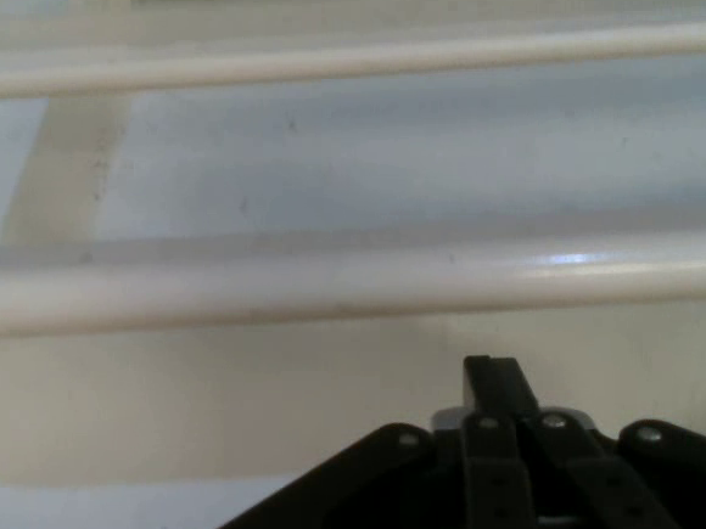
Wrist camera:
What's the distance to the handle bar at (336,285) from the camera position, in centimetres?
14.9 centimetres
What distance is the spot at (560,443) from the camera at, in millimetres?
125 millimetres
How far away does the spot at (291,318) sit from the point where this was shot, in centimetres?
15.4 centimetres
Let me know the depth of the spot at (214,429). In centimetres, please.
26.2 centimetres
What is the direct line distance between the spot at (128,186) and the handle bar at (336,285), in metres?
0.196 metres
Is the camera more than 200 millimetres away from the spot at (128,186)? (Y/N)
Y
